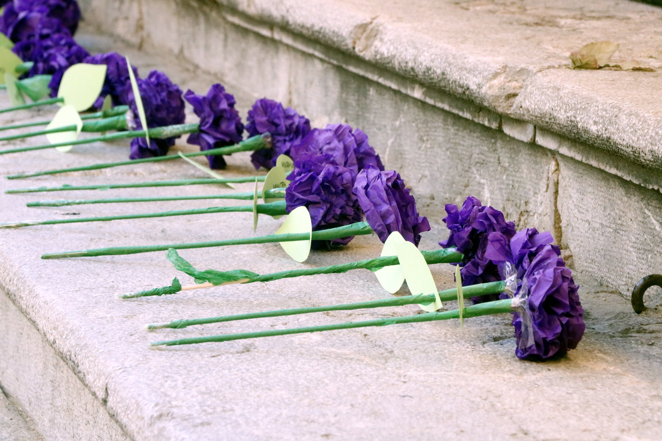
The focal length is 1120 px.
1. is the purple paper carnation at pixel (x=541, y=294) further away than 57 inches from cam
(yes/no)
no
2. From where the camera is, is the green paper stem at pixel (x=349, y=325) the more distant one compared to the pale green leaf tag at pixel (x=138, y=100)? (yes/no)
no
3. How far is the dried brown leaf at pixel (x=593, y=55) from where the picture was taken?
33.5 inches
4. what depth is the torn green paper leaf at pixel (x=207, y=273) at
27.9 inches
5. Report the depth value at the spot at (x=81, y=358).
26.7 inches
